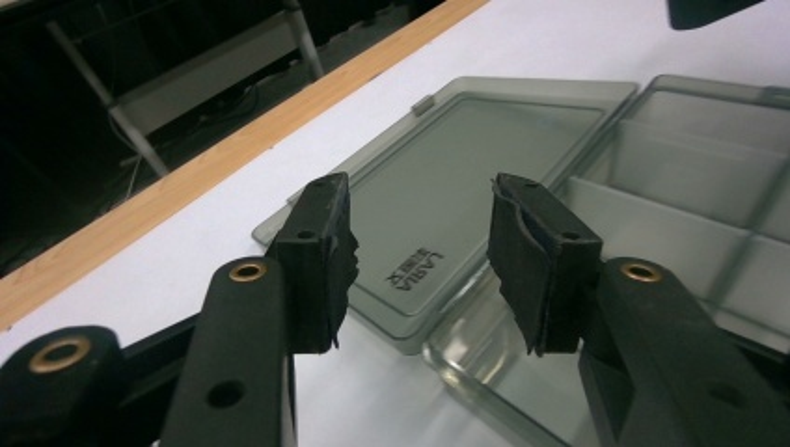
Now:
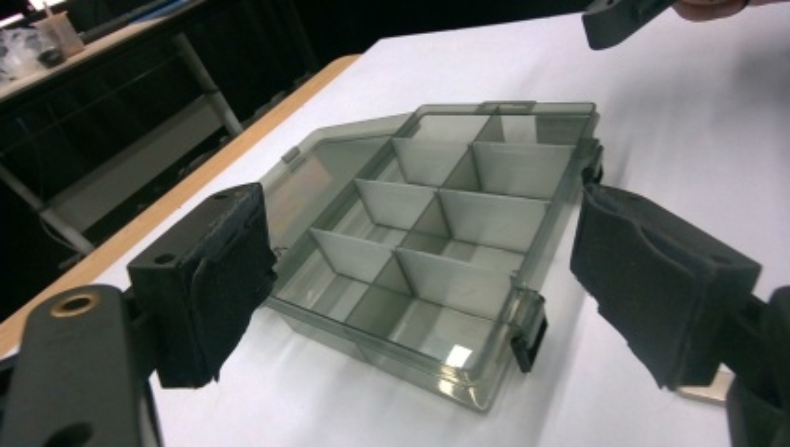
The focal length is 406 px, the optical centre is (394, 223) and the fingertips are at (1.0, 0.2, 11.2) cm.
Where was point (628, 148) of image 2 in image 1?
out of view
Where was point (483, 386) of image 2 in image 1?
out of view
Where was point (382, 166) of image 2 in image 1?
[592, 158]
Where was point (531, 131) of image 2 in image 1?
out of view
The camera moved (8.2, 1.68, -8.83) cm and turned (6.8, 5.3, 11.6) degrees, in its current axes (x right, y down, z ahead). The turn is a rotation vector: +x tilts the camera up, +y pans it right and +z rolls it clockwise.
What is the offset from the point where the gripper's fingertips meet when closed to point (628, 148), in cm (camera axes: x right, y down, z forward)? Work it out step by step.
Match in image 1: out of view, so can't triangulate
Depth: about 27.7 cm
Right of the camera: about 16.1 cm
Down from the camera: about -5.2 cm
Offset = (right, down, depth) - fingertips = (16.1, -5.2, 27.7) - (1.0, 0.2, 11.2) = (15.1, -5.4, 16.5) cm
Between the fingers? no
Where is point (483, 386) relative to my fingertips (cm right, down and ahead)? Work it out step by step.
Match in image 1: out of view, so can't triangulate
Depth: about 15.9 cm
Right of the camera = (x - centre x) * depth / focal length = (483 - 394) * 15.9 / 406 = 3.5 cm
Down from the camera = (y - centre y) * depth / focal length = (386 - 223) * 15.9 / 406 = 6.4 cm
Offset = (right, down, depth) - fingertips = (3.5, 6.4, 15.9) - (1.0, 0.2, 11.2) = (2.5, 6.2, 4.7) cm
Between the fingers? no
